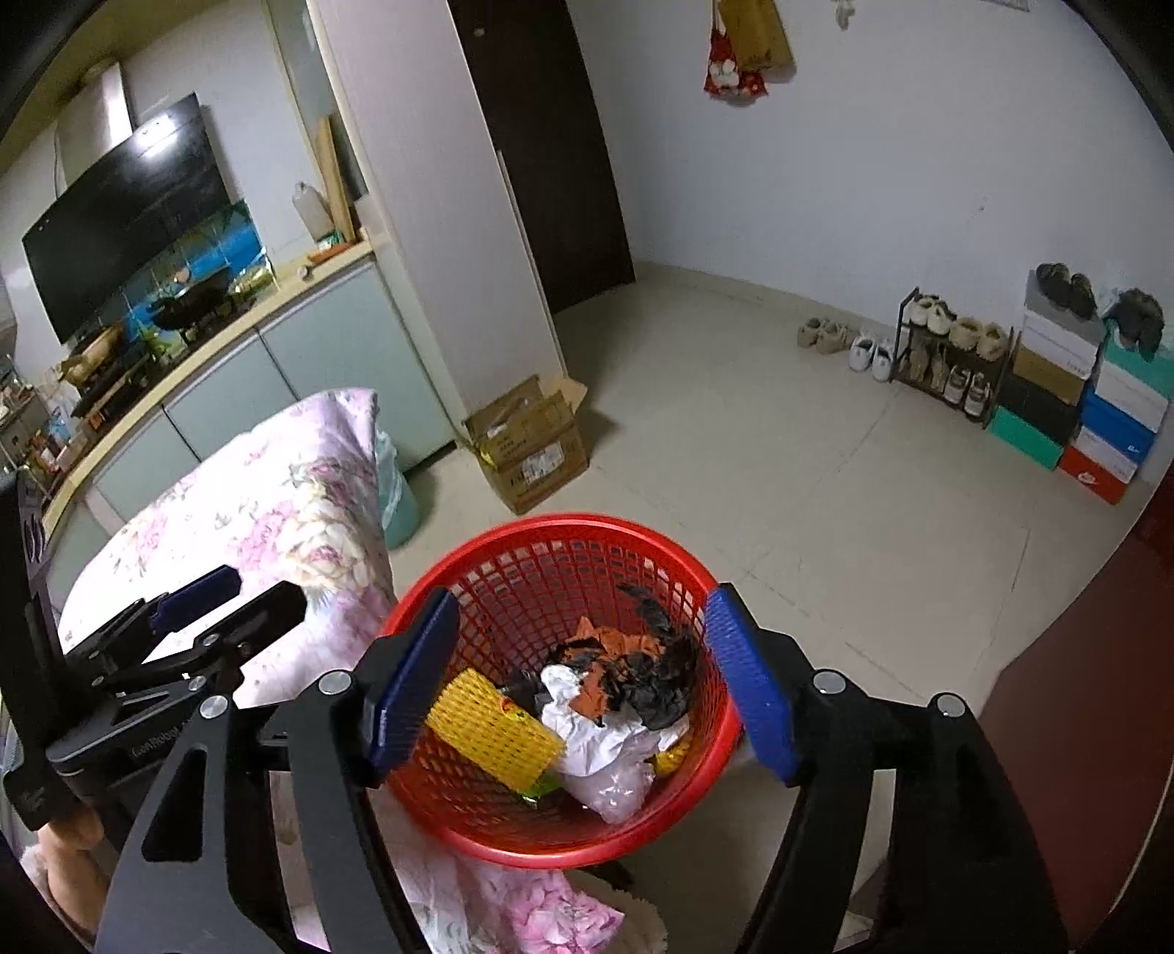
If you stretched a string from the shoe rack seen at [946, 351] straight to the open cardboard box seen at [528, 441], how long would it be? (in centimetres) about 132.9 cm
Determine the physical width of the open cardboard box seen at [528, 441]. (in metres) about 0.284 m
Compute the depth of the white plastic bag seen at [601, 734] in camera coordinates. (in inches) about 9.6 in
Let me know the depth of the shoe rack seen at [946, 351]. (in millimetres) about 1046 mm
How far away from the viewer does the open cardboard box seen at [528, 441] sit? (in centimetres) about 113.8 cm
